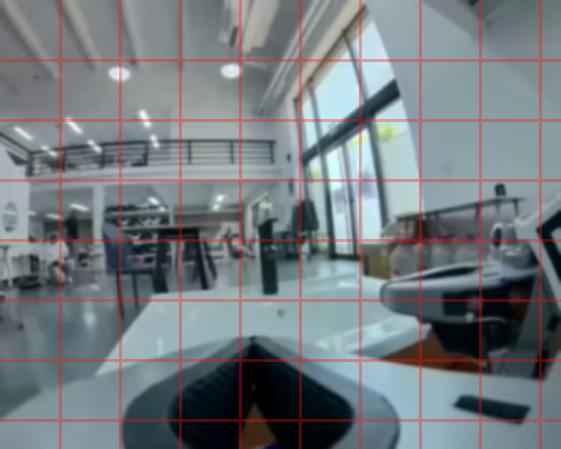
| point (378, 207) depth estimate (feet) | 12.0 |
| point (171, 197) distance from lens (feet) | 20.3 |
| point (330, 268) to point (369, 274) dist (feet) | 4.6 |
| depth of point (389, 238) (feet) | 8.6 |
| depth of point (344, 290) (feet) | 1.8 |
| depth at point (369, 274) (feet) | 8.3 |
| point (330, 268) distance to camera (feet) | 12.9 |
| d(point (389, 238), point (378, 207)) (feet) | 3.9 |
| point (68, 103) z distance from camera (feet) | 16.0 |
